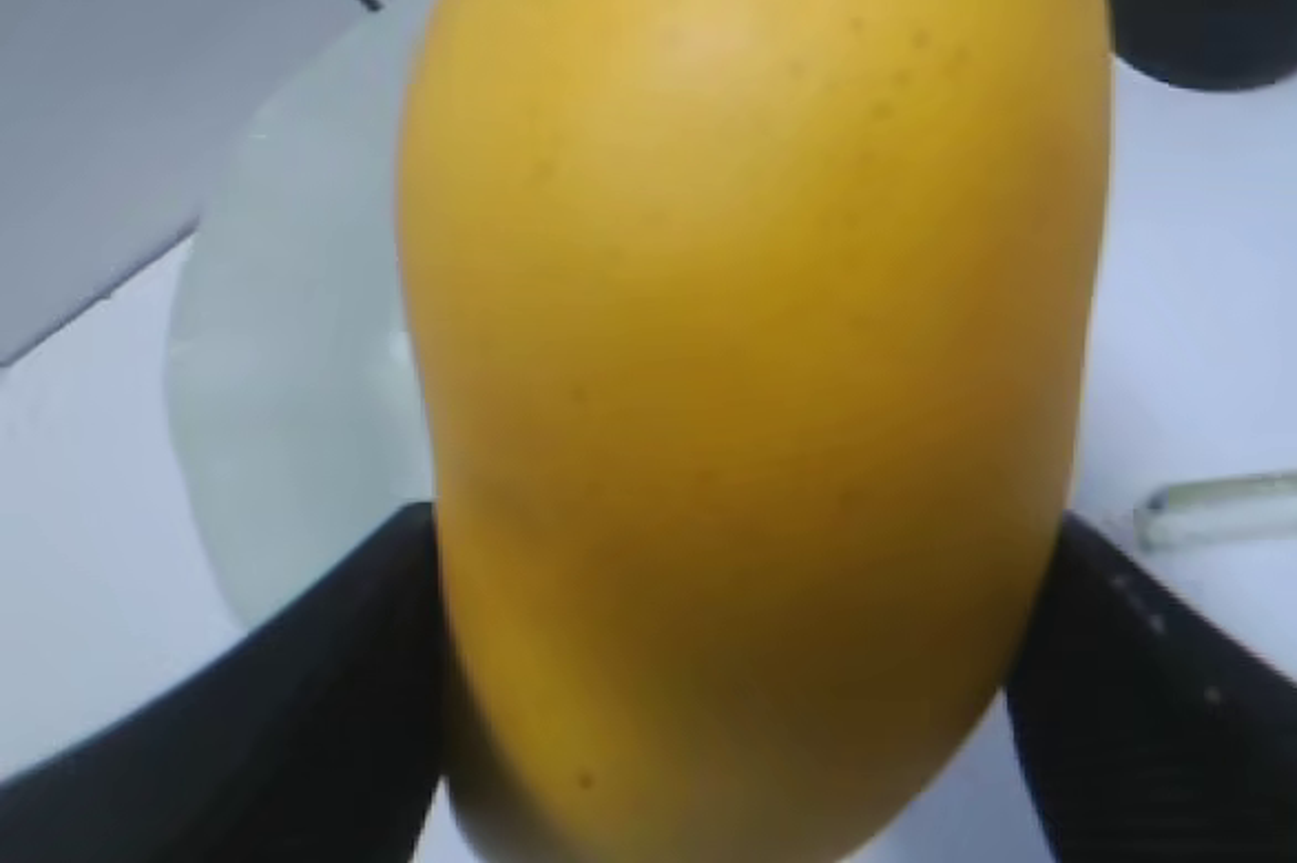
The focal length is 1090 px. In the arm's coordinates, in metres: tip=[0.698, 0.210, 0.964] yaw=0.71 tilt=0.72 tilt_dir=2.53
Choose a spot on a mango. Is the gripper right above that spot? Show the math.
Mango: at (753, 290)
Going straight down, the gripper lands at: (733, 610)
Offset right in the image ≈ 0.014 m
Offset up in the image ≈ 0.017 m
Image right, in the arm's axes = (cos(yaw), sin(yaw)) = (cos(0.71), sin(0.71)) = (0.758, 0.652)
Image up, in the arm's axes = (-sin(yaw), cos(yaw)) = (-0.652, 0.758)
Move = offset right * image right + offset up * image up = 0.014 * (0.758, 0.652) + 0.017 * (-0.652, 0.758) = (0.000, 0.022) m
New position = tip + move = (0.698, 0.210) + (0.000, 0.022) = (0.698, 0.232) m
Distance to move = sqrt(0.000^2 + 0.022^2) = 0.022 m
Lined up (within 0.02 m)? 0.022 >= 0.02, so no
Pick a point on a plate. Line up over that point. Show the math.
Plate: at (291, 377)
Going straight down, the gripper lands at: (733, 610)
Offset right in the image ≈ -0.162 m
Offset up in the image ≈ 0.072 m
Image right, in the arm's axes = (cos(yaw), sin(yaw)) = (cos(0.71), sin(0.71)) = (0.758, 0.652)
Image up, in the arm's axes = (-sin(yaw), cos(yaw)) = (-0.652, 0.758)
Move = offset right * image right + offset up * image up = -0.162 * (0.758, 0.652) + 0.072 * (-0.652, 0.758) = (-0.170, -0.051) m
New position = tip + move = (0.698, 0.210) + (-0.170, -0.051) = (0.528, 0.159) m
Distance to move = sqrt((-0.170)^2 + (-0.051)^2) = 0.177 m
Lined up to begin with (within 0.02 m)? 0.177 >= 0.02, so no
